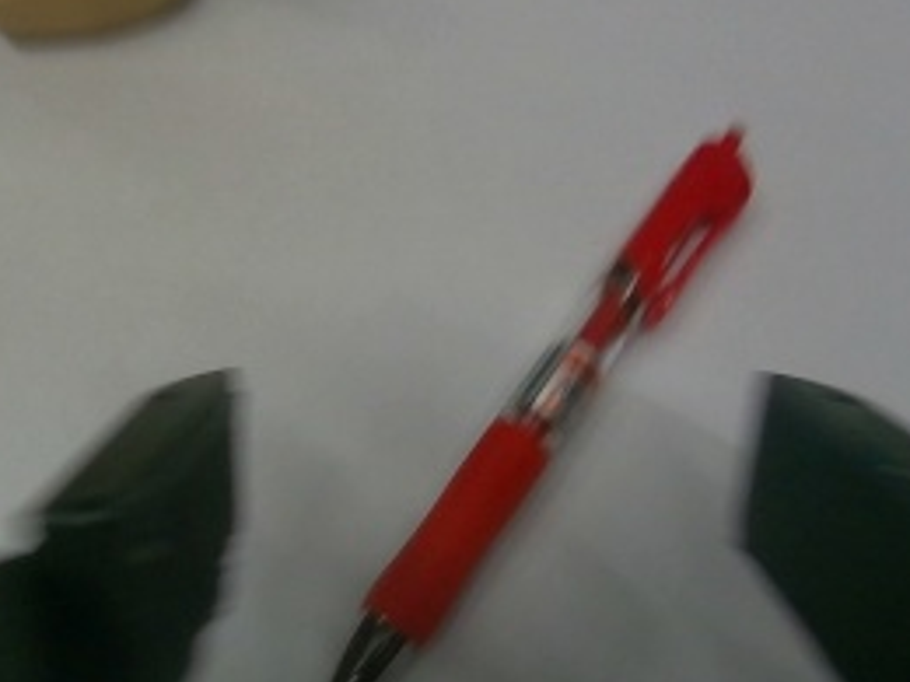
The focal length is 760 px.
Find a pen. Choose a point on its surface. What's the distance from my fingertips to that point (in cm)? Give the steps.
Where the fingertips would meet: pixel (475, 425), depth ≈ 11.2 cm
Pen: pixel (414, 596), depth ≈ 11.2 cm
Ahead = object depth - fingertip depth = 11.2 - 11.2 = 0.0 cm
Right of the fingertips ≈ -0.9 cm
Down from the fingertips ≈ 2.5 cm
Straight-line distance = sqrt(ahead^2 + right^2 + down^2) = sqrt(0.0^2 + (-0.9)^2 + 2.5^2) = 2.7 cm
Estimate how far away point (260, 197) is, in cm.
17.5
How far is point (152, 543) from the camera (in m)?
0.068
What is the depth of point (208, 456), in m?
0.081
